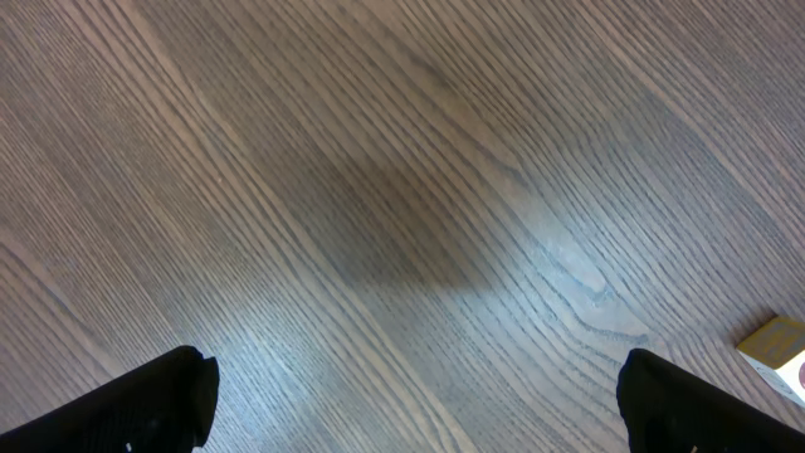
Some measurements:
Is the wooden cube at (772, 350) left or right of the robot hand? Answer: Right
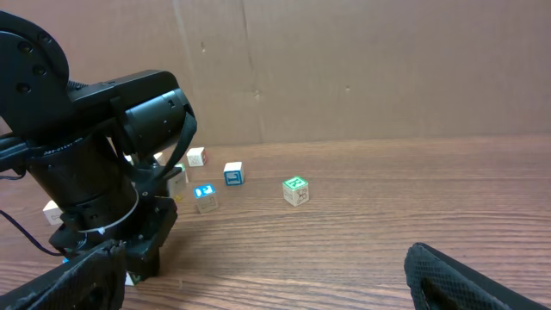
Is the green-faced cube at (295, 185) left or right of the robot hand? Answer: Right
